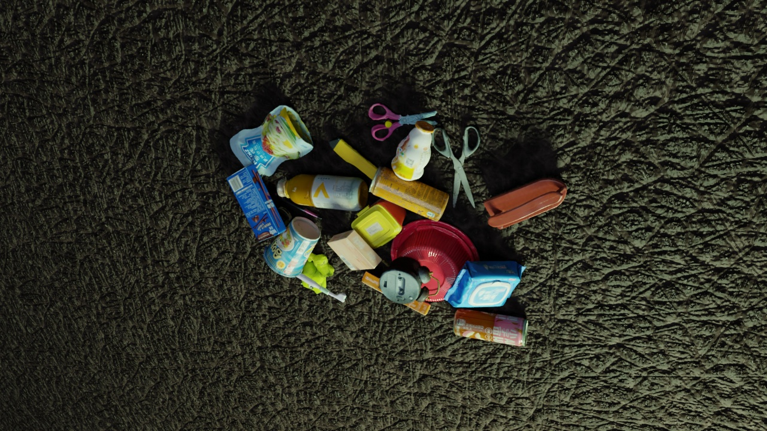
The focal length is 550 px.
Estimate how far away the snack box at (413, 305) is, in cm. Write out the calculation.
Endpoints: (363, 276), (429, 310)
Real size ≈ 16.0 cm
Size in the image = √((429 − 363)² + (310 − 276)²) = 74 px
Distance = focal length × real size ÷ size in the image = 550 × 16.0 ÷ 74 = 118.9 cm
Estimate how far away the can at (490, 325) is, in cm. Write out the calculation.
Endpoints: (453, 320), (526, 332)
Real size ≈ 15.4 cm
Size in the image = √((526 − 453)² + (332 − 320)²) = 74 px
Distance = focal length × real size ÷ size in the image = 550 × 15.4 ÷ 74 = 114.5 cm
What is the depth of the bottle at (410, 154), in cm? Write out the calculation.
Endpoints: (427, 122), (401, 179)
Real size ≈ 11.4 cm
Size in the image = √((427 − 401)² + (179 − 122)²) = 63 px
Distance = focal length × real size ÷ size in the image = 550 × 11.4 ÷ 63 = 99.5 cm
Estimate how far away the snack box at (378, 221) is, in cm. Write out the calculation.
Endpoints: (403, 208), (368, 244)
Real size ≈ 10.0 cm
Size in the image = √((403 − 368)² + (244 − 208)²) = 50 px
Distance = focal length × real size ÷ size in the image = 550 × 10.0 ÷ 50 = 110.0 cm
